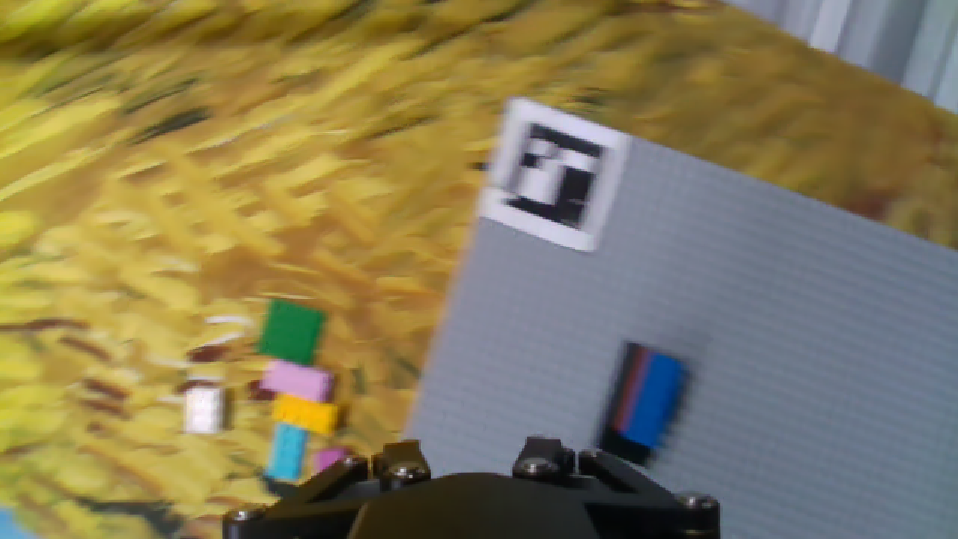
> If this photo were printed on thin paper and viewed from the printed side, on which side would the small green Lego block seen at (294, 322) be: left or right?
left
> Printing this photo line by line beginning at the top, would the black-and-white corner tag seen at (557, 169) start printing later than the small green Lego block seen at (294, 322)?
no
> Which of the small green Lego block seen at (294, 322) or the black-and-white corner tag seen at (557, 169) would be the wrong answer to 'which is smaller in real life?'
the black-and-white corner tag
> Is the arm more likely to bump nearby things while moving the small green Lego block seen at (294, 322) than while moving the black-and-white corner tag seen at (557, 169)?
no
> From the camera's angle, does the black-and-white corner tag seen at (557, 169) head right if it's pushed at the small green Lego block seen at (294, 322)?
no
